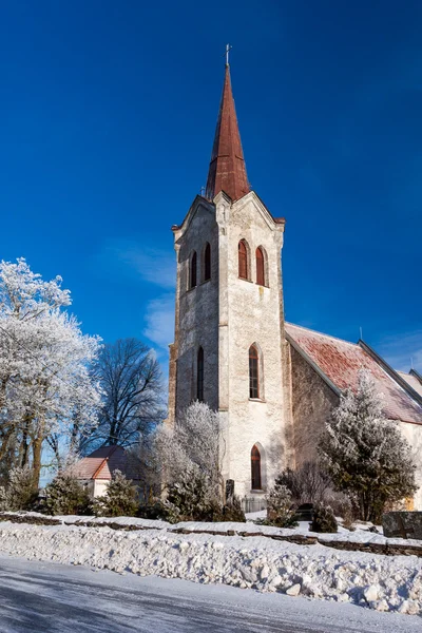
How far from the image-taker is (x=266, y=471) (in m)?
23.1

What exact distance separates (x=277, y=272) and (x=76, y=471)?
50.9 ft

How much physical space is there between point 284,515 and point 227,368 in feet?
34.0

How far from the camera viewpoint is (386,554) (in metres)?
9.25

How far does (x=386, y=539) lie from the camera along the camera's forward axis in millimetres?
9695

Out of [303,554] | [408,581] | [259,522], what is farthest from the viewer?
[259,522]

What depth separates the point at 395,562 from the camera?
316 inches

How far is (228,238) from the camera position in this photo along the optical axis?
26.2 m

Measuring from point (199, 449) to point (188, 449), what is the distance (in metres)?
0.77

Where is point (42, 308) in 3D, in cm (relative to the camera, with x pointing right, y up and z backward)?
(-834, 39, -2522)

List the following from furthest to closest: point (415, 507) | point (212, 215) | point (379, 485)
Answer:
1. point (212, 215)
2. point (415, 507)
3. point (379, 485)

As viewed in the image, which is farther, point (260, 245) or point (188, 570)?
point (260, 245)

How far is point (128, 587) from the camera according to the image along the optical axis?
8586 mm

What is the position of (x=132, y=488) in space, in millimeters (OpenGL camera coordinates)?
(-2597, -5700, -16812)

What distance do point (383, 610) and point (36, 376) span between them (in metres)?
19.4

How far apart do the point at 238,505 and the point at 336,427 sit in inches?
217

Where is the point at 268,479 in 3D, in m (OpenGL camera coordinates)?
(2.59, -7.35, -22.94)

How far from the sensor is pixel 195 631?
19.0ft

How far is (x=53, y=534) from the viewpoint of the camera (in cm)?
1367

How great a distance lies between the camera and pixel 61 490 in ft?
59.7

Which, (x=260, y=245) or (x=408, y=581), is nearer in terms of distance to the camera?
(x=408, y=581)

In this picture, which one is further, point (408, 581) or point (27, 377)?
point (27, 377)

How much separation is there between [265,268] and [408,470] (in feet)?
44.2
